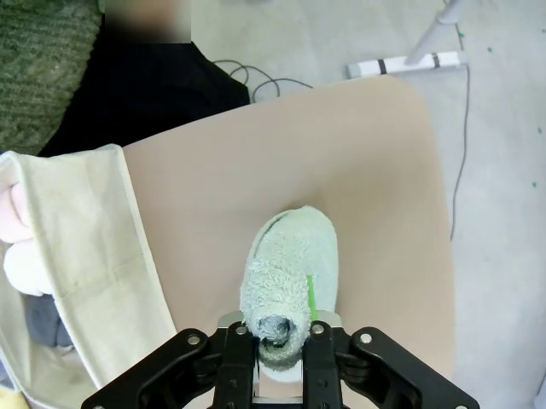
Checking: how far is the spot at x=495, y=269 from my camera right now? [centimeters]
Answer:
110.7
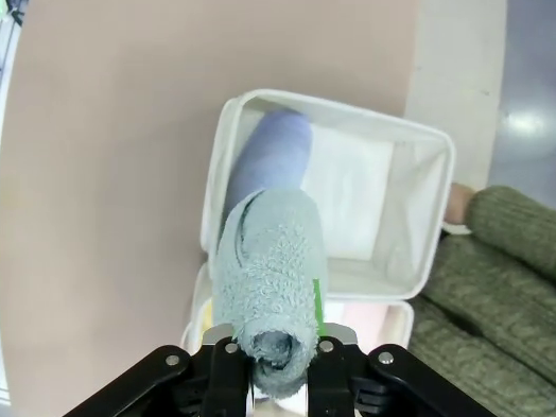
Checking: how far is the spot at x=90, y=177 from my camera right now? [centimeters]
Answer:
48.4
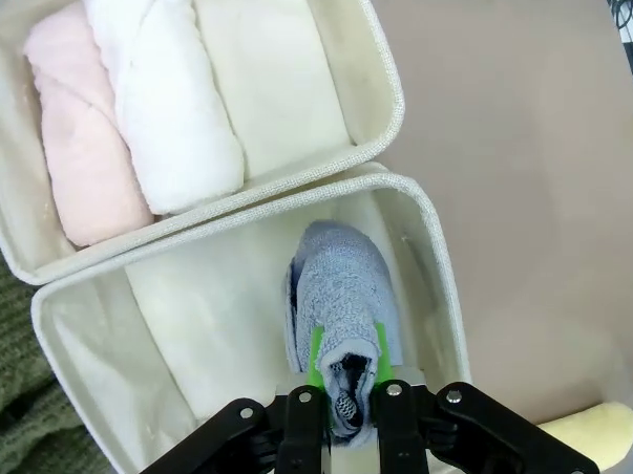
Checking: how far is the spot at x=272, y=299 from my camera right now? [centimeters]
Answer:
34.8
